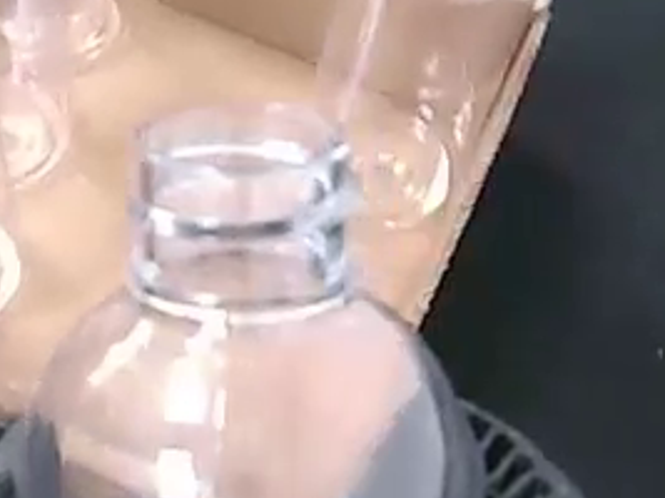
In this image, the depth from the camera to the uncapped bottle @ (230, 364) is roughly 10 cm.
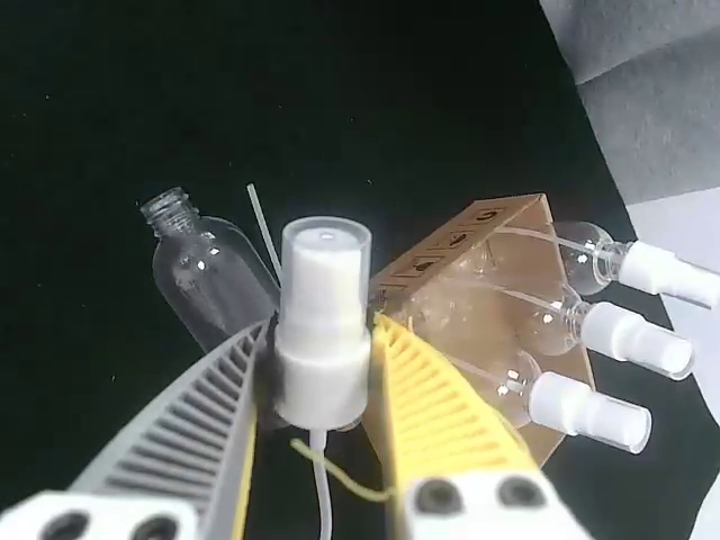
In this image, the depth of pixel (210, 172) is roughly 24 cm.
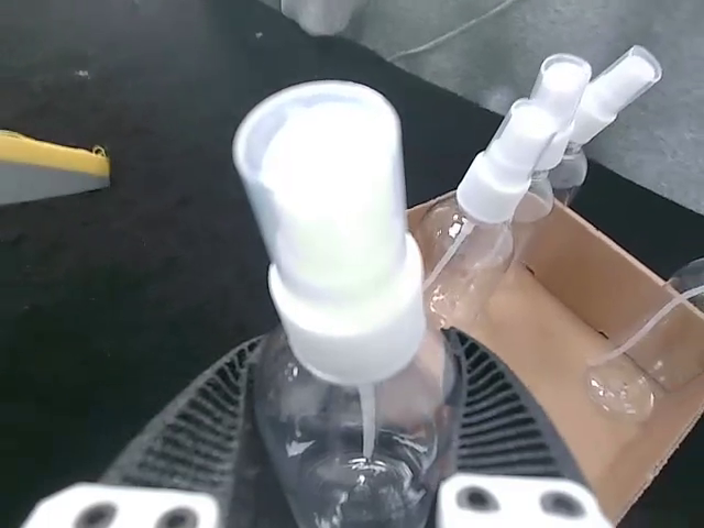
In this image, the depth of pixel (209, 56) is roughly 42 cm.
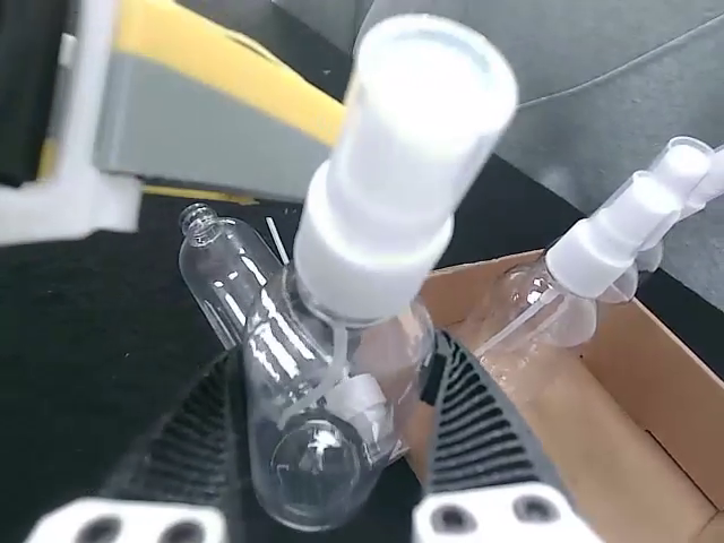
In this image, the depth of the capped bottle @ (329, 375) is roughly 11 cm.
